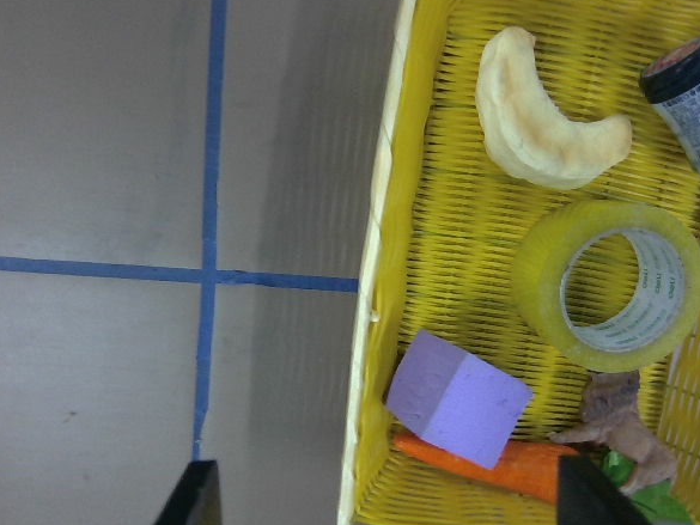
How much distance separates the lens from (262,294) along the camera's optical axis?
0.390 metres

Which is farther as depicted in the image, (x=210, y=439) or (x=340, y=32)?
(x=210, y=439)

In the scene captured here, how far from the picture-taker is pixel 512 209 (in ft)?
1.273

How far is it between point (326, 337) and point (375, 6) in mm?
226

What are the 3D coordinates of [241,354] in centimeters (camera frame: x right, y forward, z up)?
(-7.8, 39.6, -6.6)

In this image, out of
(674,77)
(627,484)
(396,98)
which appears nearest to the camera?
(396,98)

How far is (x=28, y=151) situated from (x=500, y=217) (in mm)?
320

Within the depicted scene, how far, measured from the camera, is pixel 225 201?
377 mm

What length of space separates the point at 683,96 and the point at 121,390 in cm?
41.7

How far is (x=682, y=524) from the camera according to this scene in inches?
14.48

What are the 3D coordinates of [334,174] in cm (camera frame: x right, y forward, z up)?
(-1.1, 38.0, 6.0)

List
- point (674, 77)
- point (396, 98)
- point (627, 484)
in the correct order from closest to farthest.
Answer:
1. point (396, 98)
2. point (674, 77)
3. point (627, 484)

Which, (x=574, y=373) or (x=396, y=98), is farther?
(x=574, y=373)

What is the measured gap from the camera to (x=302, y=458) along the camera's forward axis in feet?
1.356

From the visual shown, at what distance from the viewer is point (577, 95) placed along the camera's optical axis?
0.376m

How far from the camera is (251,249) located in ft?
1.261

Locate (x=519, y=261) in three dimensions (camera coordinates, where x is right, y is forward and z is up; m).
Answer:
(0.117, 0.386, 0.001)

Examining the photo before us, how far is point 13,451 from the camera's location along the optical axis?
0.396 m

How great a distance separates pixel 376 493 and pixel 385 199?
19.7 centimetres

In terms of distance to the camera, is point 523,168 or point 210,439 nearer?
point 523,168

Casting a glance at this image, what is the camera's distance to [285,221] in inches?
15.08

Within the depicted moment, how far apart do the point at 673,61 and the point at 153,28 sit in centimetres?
32.5

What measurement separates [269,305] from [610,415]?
24.9cm
